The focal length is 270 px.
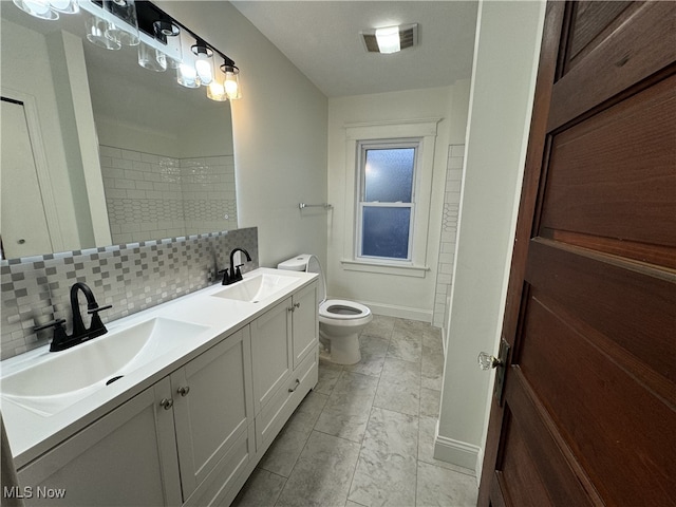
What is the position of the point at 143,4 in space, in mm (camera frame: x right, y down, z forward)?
(-836, -1067, 1146)

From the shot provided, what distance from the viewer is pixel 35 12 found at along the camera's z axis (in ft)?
2.77

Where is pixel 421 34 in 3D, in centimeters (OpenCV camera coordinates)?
(57, -149, 182)

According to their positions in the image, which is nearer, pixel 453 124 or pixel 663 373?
pixel 663 373

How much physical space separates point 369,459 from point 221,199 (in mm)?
1686

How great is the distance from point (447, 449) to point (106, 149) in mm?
2119

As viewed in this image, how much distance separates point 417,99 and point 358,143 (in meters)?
0.72

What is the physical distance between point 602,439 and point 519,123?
42.1 inches

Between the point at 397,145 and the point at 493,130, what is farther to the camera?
the point at 397,145

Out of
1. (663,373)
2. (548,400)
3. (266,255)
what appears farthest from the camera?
(266,255)

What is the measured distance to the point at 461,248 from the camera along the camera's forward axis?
1.20m

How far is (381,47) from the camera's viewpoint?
1.95 m

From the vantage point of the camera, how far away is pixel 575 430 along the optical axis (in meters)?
0.45

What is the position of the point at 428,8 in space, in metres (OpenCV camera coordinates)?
(0.54, -1.45, 1.59)

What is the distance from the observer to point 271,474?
4.36 ft

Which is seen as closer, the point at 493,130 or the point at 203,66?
the point at 493,130

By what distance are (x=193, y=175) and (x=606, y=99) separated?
5.30ft

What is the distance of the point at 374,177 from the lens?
3.11 metres

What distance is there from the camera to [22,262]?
2.77 ft

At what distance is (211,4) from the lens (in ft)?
4.81

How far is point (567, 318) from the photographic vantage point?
48cm

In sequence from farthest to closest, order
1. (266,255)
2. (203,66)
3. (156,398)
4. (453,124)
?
(453,124) > (266,255) > (203,66) > (156,398)

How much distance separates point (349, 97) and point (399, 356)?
2.67 m
